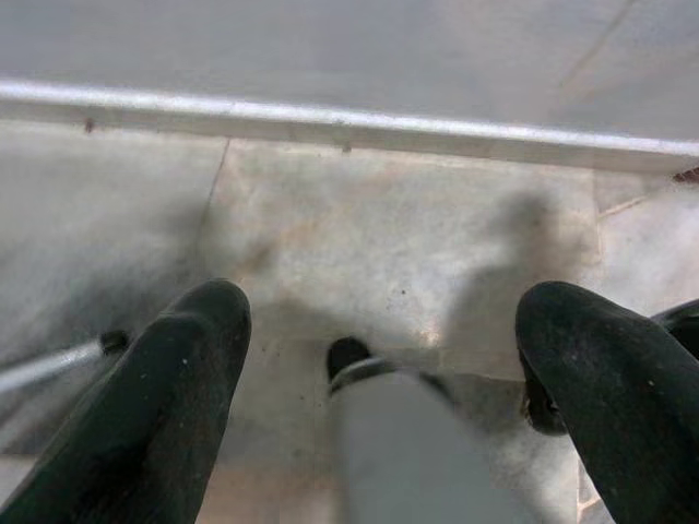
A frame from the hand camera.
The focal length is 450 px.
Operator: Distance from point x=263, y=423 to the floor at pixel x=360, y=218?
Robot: About 33.6 centimetres
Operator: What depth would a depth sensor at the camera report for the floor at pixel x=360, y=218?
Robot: About 65.3 centimetres
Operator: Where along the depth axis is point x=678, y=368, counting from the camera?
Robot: About 6.4 centimetres
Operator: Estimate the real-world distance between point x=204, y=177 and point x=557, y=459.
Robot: About 64.1 centimetres
